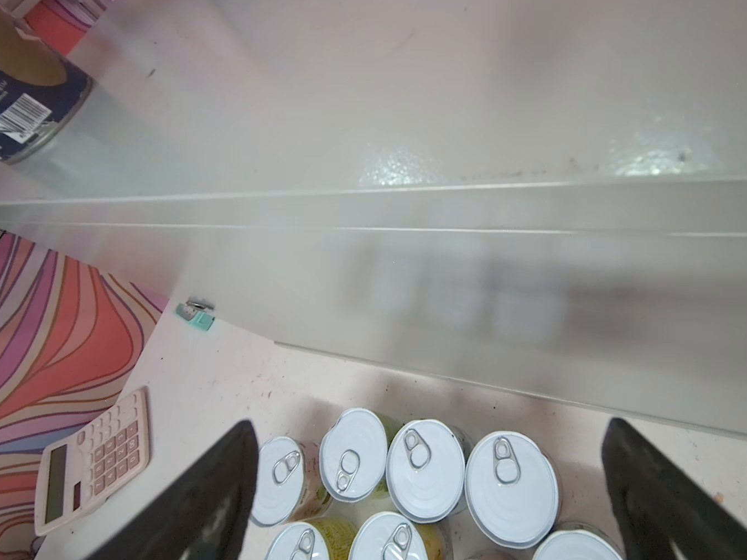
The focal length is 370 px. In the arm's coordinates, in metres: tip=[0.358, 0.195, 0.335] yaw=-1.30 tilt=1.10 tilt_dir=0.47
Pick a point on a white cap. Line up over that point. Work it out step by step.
White cap: pixel (509, 479)
Going straight down, the gripper lands at: (540, 479)
Gap right in the image ~ -0.025 m
Gap up in the image ~ 0.000 m
Image right, in the arm's axes = (cos(yaw), sin(yaw)) = (cos(-1.30), sin(-1.30)) = (0.267, -0.964)
Image up, in the arm's axes = (-sin(yaw), cos(yaw)) = (0.964, 0.267)
Move = gap right * image right + gap up * image up = -0.025 * (0.267, -0.964) + 0.000 * (0.964, 0.267) = (-0.007, 0.024) m
Target = tip + move = (0.358, 0.195) + (-0.007, 0.024) = (0.351, 0.219) m
Distance to move = sqrt((-0.007)**2 + 0.024**2) = 0.025 m
Lined up before the move (within 0.02 m)? 0.025 >= 0.02, so no
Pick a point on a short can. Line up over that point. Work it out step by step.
Short can: pixel (292, 497)
Going straight down, the gripper lands at: (540, 479)
Gap right in the image ~ -0.237 m
Gap up in the image ~ -0.010 m
Image right, in the arm's axes = (cos(yaw), sin(yaw)) = (cos(-1.30), sin(-1.30)) = (0.267, -0.964)
Image up, in the arm's axes = (-sin(yaw), cos(yaw)) = (0.964, 0.267)
Move = gap right * image right + gap up * image up = -0.237 * (0.267, -0.964) + (-0.010) * (0.964, 0.267) = (-0.073, 0.226) m
Target = tip + move = (0.358, 0.195) + (-0.073, 0.226) = (0.285, 0.421) m
Distance to move = sqrt((-0.073)**2 + 0.226**2) = 0.237 m
Lined up before the move (within 0.02 m)? 0.237 >= 0.02, so no
